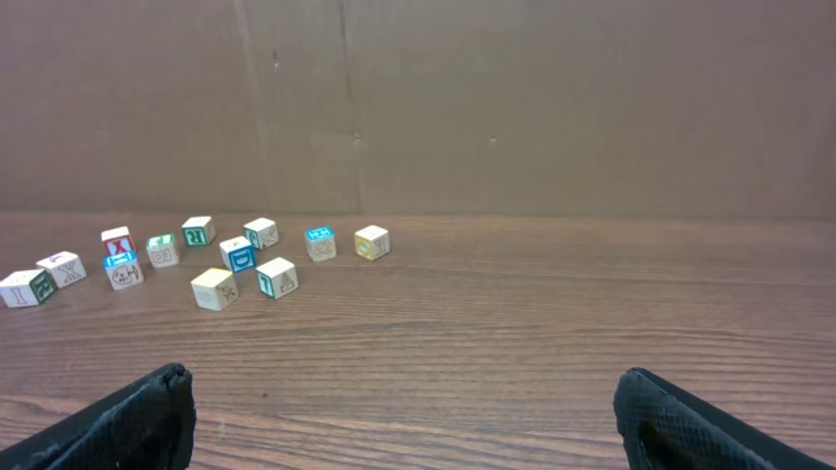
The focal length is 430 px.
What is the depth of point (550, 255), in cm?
52.0
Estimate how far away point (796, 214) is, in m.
0.57
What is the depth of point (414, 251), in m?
0.54
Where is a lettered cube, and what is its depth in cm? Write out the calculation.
Position in the image: (213, 286)
Edges: (209, 270), (221, 309)
Span in the image = √((221 - 209)² + (309 - 270)²) = 41 px
Actual span ≈ 4.3 cm
Distance from the camera = focal length × actual span / span in the image = 430 × 4.3 / 41 = 45.1 cm
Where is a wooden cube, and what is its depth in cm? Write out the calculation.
Position in the image: (277, 272)
Edges: (260, 285), (294, 270)
Span in the image = √((294 - 260)² + (285 - 270)²) = 37 px
Actual span ≈ 4.0 cm
Distance from the camera = focal length × actual span / span in the image = 430 × 4.0 / 37 = 46.5 cm
